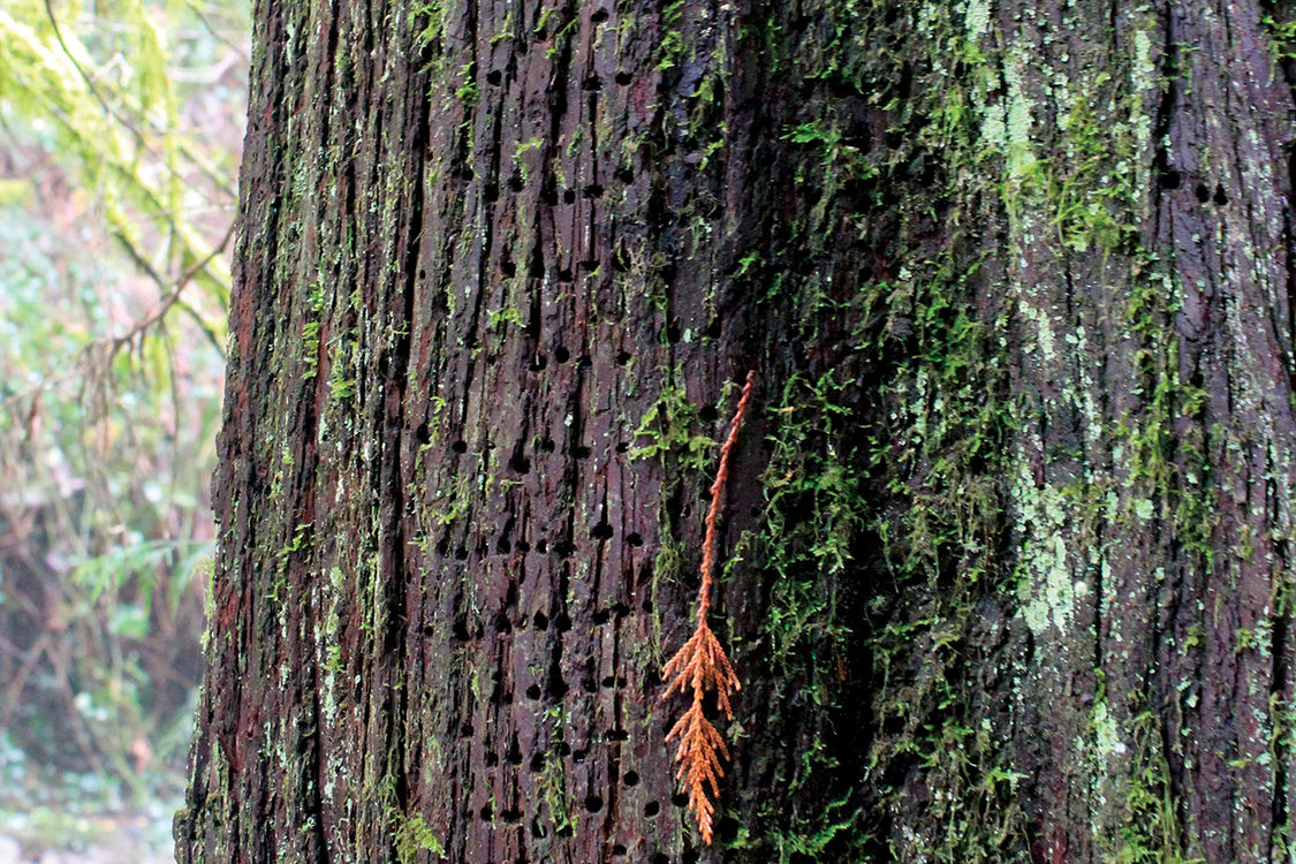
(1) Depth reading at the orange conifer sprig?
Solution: 23.5 in
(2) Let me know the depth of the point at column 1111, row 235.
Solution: 24.5 in
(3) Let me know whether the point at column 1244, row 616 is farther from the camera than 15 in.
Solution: yes
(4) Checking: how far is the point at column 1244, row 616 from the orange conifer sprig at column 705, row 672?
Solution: 8.8 in
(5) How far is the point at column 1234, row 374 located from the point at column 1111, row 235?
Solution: 3.1 in
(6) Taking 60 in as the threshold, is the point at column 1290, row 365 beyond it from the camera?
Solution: no
